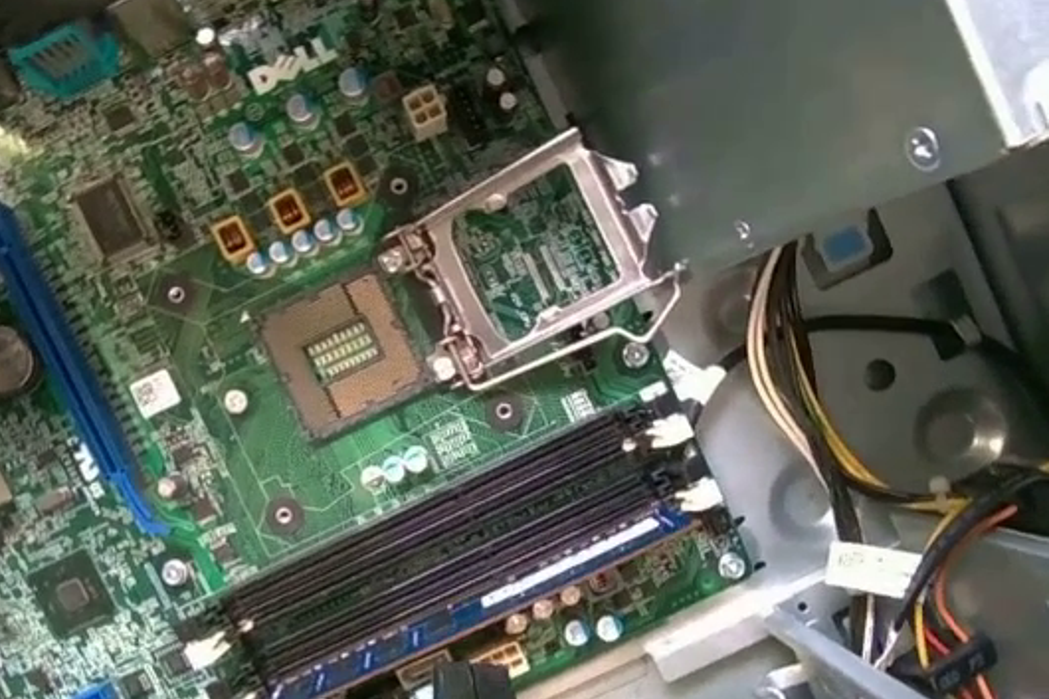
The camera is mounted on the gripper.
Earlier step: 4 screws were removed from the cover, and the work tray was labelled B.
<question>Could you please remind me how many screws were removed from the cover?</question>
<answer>4 screws were removed from the cover.</answer>
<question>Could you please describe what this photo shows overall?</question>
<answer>The photo shows the inside of a Dell computer, with a green motherboard whose processor socket has its metal frame swung open. Black memory slots run below the socket, with a blue memory stick along the lower edge. Grey metal case panels and bundles of coloured cables are on the right.</answer>
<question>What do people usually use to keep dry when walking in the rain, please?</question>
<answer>An umbrella or raincoat</answer>
<question>Measure the width of the open processor socket at (347, 349) from the image.</question>
<answer>~4.0 cm</answer>
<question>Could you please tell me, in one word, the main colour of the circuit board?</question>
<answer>Green</answer>
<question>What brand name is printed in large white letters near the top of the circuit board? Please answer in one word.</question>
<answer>Dell</answer>
